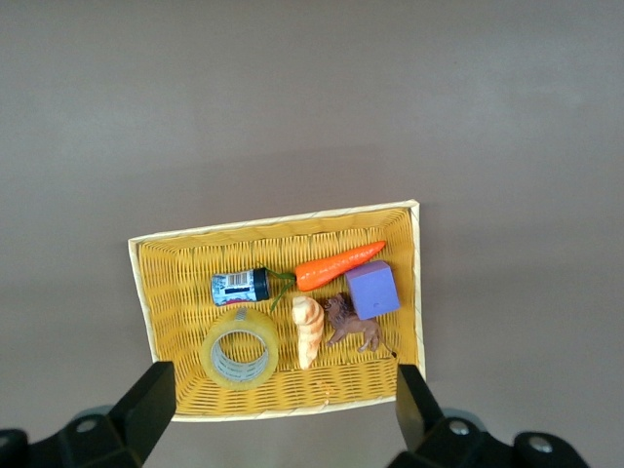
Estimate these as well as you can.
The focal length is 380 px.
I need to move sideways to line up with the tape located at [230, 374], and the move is 4.4 inches to the left.
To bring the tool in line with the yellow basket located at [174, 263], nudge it left.
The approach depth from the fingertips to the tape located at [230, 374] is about 15.0 inches.
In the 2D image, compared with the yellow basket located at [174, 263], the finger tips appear lower.
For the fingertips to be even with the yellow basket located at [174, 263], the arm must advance 15.6 inches.
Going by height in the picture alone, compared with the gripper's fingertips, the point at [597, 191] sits higher.
